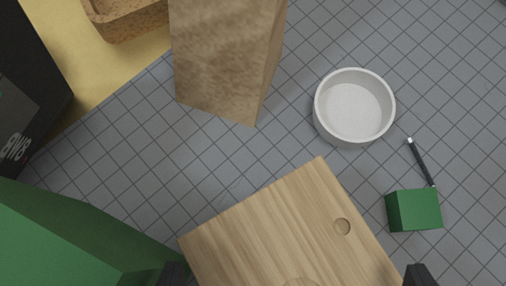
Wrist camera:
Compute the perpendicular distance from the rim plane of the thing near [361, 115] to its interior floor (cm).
1.7
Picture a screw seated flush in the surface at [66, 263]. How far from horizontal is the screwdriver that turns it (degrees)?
90
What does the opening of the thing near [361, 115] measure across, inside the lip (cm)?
4.3
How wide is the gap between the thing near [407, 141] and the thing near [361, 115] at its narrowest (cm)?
1.4
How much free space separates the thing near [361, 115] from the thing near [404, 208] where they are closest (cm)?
3.0
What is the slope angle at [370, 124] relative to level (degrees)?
0
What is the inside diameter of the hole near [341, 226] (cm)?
0.7
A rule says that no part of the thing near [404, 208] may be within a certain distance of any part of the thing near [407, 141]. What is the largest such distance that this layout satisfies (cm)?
0.6
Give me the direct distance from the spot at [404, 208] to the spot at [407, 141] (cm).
4.6
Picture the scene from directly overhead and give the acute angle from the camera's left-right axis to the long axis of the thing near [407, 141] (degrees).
69
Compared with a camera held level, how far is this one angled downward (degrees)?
74
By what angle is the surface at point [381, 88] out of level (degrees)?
88
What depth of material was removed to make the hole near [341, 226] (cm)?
0.3
